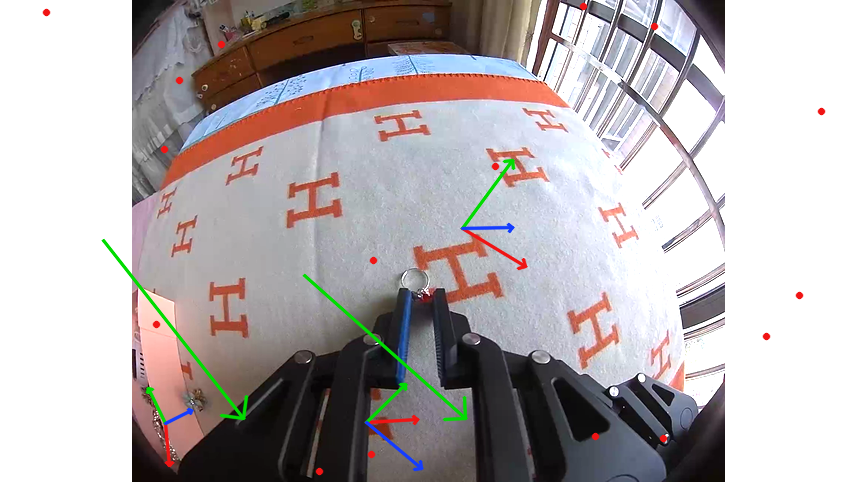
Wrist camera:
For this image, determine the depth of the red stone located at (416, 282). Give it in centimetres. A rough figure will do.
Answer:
approximately 13 cm
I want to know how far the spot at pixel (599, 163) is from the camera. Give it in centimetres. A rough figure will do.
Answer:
approximately 20 cm
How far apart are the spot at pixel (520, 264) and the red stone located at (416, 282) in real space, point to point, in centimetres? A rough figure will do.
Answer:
approximately 7 cm
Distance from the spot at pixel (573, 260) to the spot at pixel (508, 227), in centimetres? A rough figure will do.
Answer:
approximately 6 cm
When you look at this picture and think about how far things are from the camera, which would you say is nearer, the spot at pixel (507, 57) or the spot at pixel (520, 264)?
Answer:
the spot at pixel (520, 264)
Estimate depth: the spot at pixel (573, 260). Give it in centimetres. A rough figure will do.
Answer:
approximately 14 cm
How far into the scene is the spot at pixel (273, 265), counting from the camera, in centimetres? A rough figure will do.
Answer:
approximately 13 cm
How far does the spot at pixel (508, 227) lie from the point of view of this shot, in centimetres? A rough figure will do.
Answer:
approximately 15 cm
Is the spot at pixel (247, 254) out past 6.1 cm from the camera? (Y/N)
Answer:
Y
